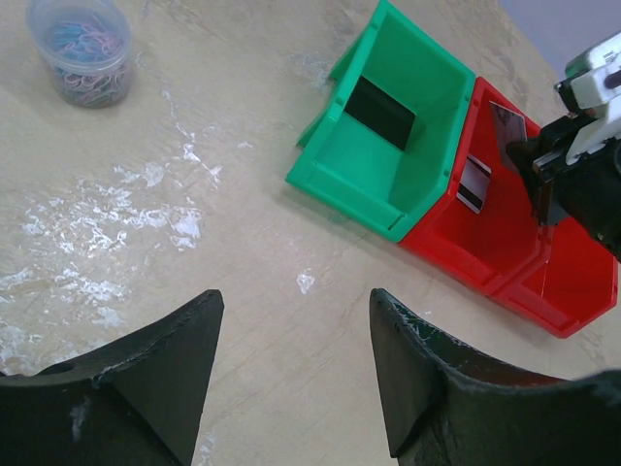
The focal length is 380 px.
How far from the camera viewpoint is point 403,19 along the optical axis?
332 mm

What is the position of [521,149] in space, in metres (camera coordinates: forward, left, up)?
(0.349, -0.192, 0.081)

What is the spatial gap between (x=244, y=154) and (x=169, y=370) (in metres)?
0.266

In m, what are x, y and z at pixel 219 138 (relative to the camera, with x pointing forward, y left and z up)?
(0.329, 0.083, 0.085)

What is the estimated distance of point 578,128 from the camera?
0.264 meters

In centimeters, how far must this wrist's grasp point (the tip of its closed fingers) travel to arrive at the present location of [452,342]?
7.0

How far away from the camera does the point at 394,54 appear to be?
0.362 metres

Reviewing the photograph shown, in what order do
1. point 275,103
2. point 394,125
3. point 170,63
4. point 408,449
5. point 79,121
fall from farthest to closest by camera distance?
point 394,125 > point 275,103 > point 170,63 > point 79,121 > point 408,449

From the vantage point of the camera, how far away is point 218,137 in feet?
1.079

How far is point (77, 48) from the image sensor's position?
257mm

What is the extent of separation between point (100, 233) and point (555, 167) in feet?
1.100

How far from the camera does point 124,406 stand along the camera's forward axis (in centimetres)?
7.1

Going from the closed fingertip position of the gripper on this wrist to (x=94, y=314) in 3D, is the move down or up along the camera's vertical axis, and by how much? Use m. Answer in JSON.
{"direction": "down", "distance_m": 0.030}

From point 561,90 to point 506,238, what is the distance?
193 mm

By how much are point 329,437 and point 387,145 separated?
0.288 m

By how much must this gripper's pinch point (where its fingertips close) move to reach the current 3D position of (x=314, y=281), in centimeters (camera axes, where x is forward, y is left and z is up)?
(19.1, -0.8, -1.5)

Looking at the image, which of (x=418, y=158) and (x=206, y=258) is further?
(x=418, y=158)

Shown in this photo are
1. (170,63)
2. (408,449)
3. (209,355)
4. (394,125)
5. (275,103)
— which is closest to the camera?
(408,449)

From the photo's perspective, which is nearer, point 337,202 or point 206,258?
point 206,258

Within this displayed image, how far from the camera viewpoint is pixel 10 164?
26.1 cm

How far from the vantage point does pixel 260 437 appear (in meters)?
0.294

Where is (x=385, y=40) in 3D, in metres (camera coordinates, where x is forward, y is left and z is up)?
(0.349, -0.065, 0.182)

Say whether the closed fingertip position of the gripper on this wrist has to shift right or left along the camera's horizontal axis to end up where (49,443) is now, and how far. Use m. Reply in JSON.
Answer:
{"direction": "left", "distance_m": 0.030}

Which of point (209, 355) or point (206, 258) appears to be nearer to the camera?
point (209, 355)

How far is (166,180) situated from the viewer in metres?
0.303

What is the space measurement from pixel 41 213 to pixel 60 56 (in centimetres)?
10.6

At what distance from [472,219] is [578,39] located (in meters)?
0.343
